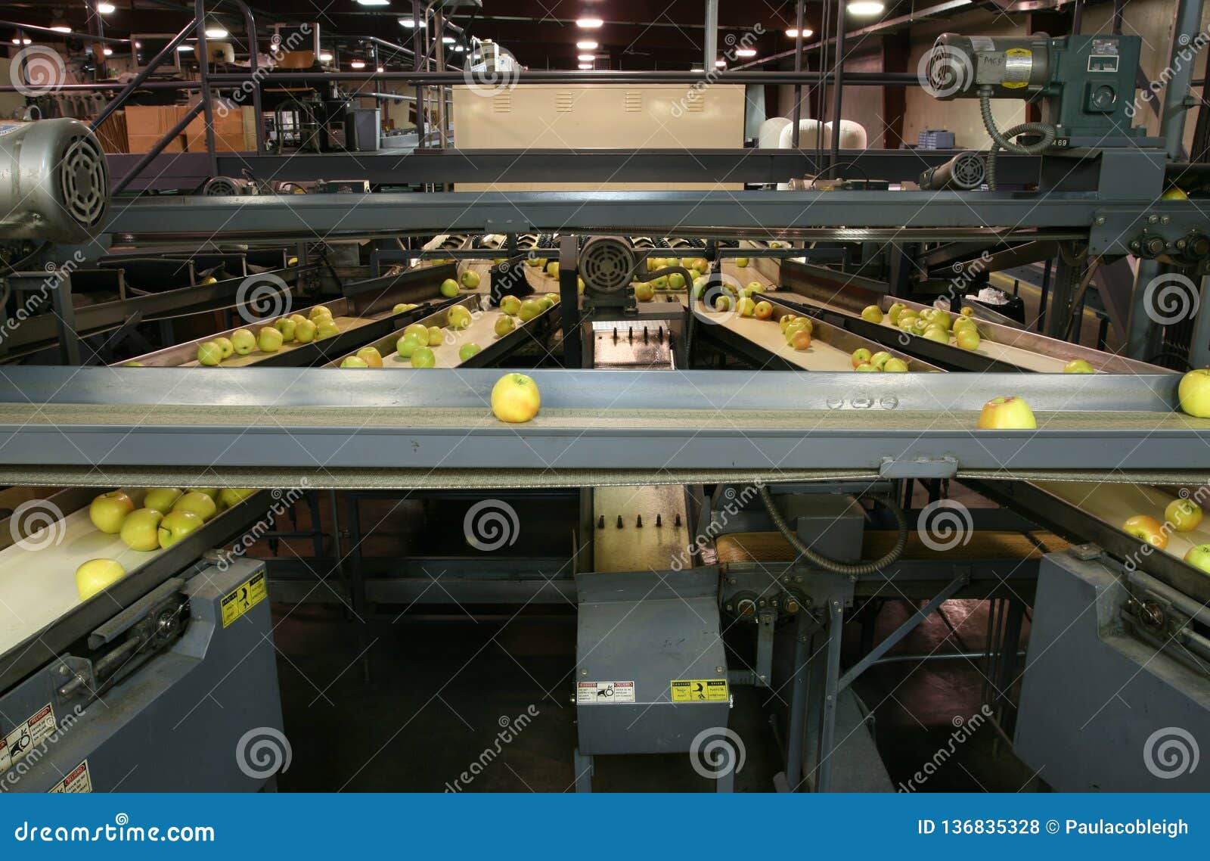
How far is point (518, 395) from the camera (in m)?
1.925
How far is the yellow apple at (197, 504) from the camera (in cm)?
220.7
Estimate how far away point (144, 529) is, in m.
2.100
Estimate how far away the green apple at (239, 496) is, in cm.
227.7
